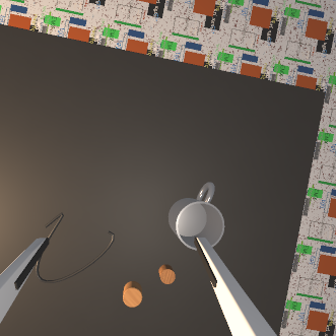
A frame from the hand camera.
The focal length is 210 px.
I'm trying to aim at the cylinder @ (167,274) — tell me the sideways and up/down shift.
Right by 6.5 cm, down by 19.7 cm.
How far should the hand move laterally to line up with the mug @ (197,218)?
Right by 12.8 cm.
